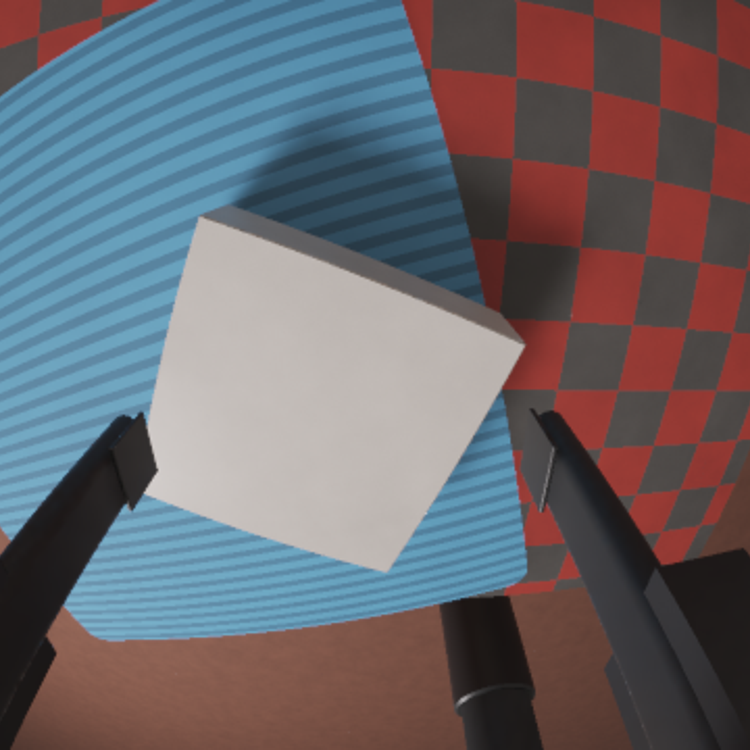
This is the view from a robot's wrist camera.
### Euclidean distance, fingertips → the box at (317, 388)?
11.5 centimeters

### Estimate the straight-line distance from the gripper tips to pixel (80, 71).
25.4 centimeters

### TCP to pixel (209, 171), side/vertical/depth components?
Left by 7.5 centimeters, up by 6.8 centimeters and forward by 15.4 centimeters

